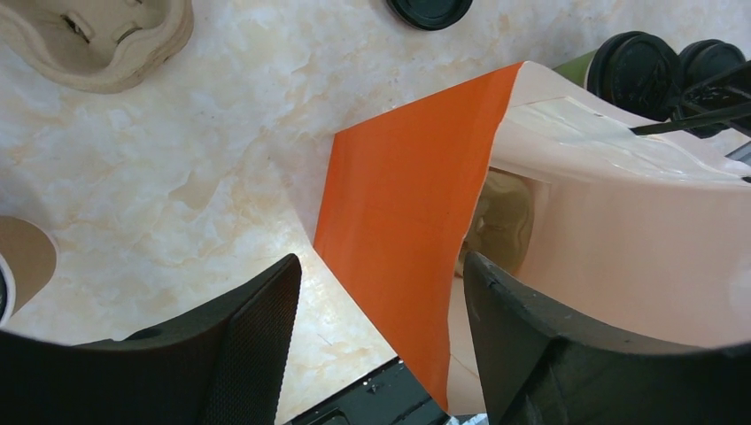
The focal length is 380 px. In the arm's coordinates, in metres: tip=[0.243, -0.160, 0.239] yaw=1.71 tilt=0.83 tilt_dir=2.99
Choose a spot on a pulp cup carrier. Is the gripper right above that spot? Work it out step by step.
Pulp cup carrier: at (97, 40)
Where the gripper would land: (308, 213)
Error right in the picture ≈ -0.153 m
Error up in the picture ≈ 0.129 m
Picture right, in the arm's axes = (cos(yaw), sin(yaw)) = (cos(1.71), sin(1.71)) = (-0.139, 0.990)
Picture up, in the arm's axes = (-sin(yaw), cos(yaw)) = (-0.990, -0.139)
Move = error right * picture right + error up * picture up = -0.153 * (-0.139, 0.990) + 0.129 * (-0.990, -0.139) = (-0.106, -0.169) m
New position = tip + move = (0.243, -0.160) + (-0.106, -0.169) = (0.137, -0.329) m
Length of the move = sqrt((-0.106)^2 + (-0.169)^2) = 0.199 m
Lined up (within 0.02 m)? 0.199 >= 0.02, so no
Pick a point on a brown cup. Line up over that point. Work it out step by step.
Brown cup: at (22, 260)
Where the gripper would land: (308, 213)
Error right in the picture ≈ -0.195 m
Error up in the picture ≈ -0.023 m
Picture right, in the arm's axes = (cos(yaw), sin(yaw)) = (cos(1.71), sin(1.71)) = (-0.139, 0.990)
Picture up, in the arm's axes = (-sin(yaw), cos(yaw)) = (-0.990, -0.139)
Move = error right * picture right + error up * picture up = -0.195 * (-0.139, 0.990) + (-0.023) * (-0.990, -0.139) = (0.050, -0.190) m
New position = tip + move = (0.243, -0.160) + (0.050, -0.190) = (0.293, -0.350) m
Length of the move = sqrt(0.050^2 + (-0.190)^2) = 0.196 m
Lined up to begin with (within 0.02 m)? 0.196 >= 0.02, so no
